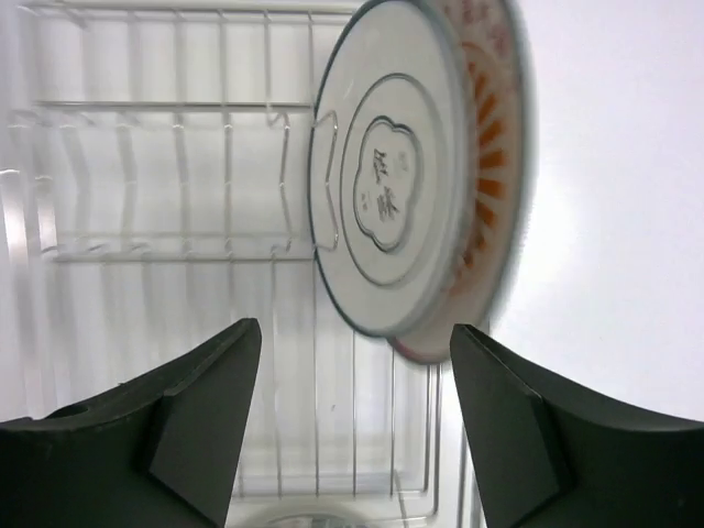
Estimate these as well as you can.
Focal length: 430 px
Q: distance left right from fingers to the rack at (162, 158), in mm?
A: 152 to the left
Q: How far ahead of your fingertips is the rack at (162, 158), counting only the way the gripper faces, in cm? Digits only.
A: 20.9
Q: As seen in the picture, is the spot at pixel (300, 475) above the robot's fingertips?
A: no
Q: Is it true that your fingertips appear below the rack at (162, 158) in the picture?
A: yes
